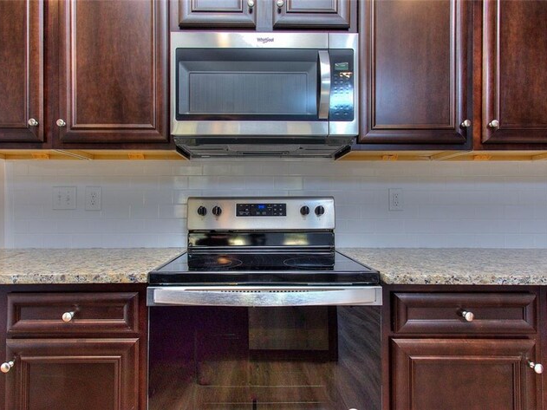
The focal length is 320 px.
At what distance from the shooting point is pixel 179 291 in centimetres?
104

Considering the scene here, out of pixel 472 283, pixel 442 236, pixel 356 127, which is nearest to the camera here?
pixel 472 283

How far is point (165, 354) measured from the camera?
106cm

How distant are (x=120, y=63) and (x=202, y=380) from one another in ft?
4.06

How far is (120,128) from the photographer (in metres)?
1.30

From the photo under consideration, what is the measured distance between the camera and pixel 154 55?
1295mm

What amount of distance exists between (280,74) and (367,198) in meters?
0.80

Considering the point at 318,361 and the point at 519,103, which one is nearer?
the point at 318,361

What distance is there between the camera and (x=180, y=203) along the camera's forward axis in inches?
65.0

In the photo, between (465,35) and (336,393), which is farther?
(465,35)

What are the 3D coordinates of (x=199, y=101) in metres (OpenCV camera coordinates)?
(-0.28, -0.40, 1.23)

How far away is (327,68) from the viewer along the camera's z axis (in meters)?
1.19

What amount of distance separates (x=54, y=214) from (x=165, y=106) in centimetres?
88

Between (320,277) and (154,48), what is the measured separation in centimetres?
111

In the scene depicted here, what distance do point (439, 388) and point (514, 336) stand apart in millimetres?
299

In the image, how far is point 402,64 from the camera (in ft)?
4.26

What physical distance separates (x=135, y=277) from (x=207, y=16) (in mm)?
1048

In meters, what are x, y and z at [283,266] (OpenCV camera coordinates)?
(0.04, 0.23, 1.20)

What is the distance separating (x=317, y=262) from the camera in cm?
129

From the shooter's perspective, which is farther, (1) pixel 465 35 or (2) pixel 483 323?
(1) pixel 465 35

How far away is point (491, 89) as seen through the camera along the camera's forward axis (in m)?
1.30

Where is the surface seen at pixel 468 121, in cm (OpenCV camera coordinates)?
(79, -34, 130)

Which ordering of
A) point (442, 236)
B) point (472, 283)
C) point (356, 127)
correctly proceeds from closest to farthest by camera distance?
point (472, 283)
point (356, 127)
point (442, 236)
